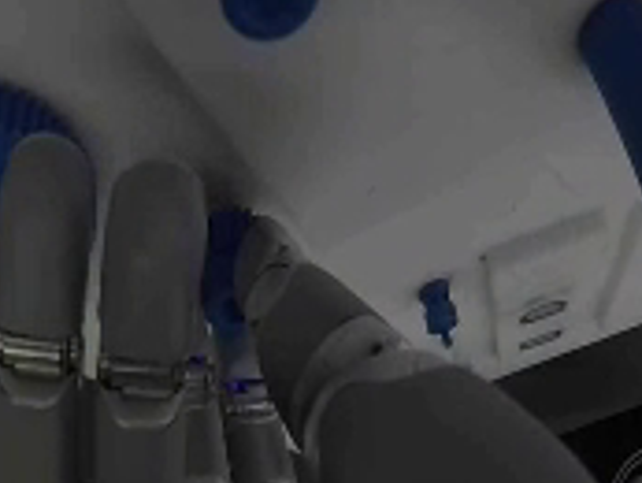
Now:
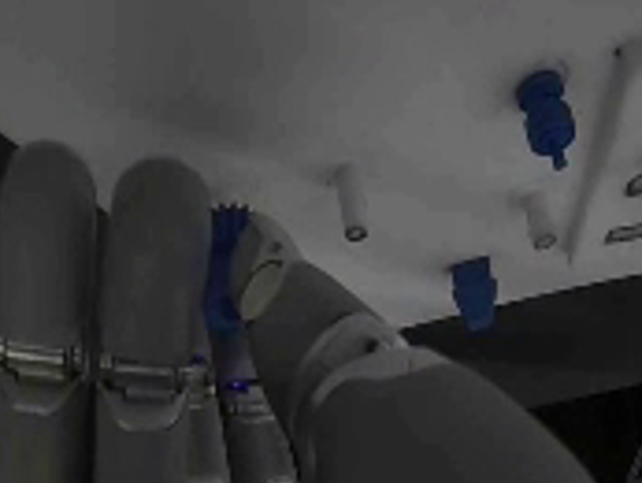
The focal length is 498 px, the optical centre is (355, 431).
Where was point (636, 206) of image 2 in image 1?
[535, 326]
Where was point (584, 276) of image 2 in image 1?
[514, 367]
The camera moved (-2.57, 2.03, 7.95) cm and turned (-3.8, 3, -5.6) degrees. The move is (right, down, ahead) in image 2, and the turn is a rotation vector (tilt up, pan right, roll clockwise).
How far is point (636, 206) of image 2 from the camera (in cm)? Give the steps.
Match in image 1: (535, 326)
Lens distortion: too large to triangulate
Estimated depth ≈ 17.2 cm
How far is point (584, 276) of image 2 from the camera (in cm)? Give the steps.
Match in image 1: (514, 367)
Lens distortion: too large to triangulate
Estimated depth ≈ 25.1 cm
